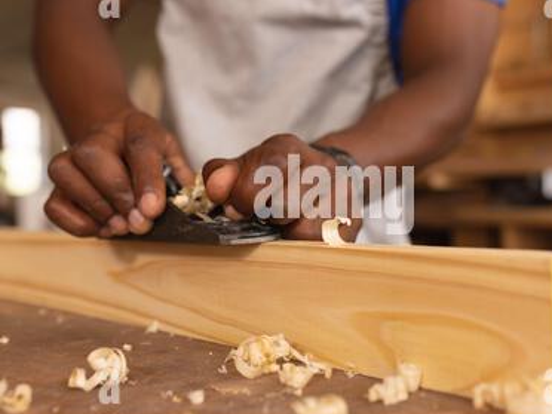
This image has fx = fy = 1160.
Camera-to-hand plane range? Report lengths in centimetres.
105.7 centimetres
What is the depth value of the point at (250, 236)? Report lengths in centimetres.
103.5 centimetres
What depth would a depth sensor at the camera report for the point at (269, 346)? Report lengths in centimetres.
98.7 centimetres
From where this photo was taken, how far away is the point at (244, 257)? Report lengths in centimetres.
105.1 centimetres
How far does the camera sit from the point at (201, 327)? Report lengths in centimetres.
109.4 centimetres
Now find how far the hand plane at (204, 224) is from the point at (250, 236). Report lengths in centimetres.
5.0 centimetres
